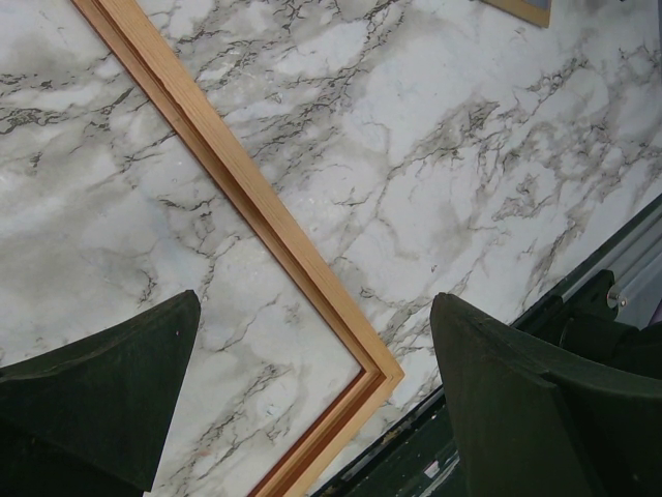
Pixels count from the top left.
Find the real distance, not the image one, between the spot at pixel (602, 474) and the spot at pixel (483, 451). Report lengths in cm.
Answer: 4.2 cm
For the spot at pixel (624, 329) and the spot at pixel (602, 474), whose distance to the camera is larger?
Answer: the spot at pixel (624, 329)
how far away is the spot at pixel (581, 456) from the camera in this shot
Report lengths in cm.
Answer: 6.2 cm
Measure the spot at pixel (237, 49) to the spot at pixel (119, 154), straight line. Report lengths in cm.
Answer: 9.1 cm
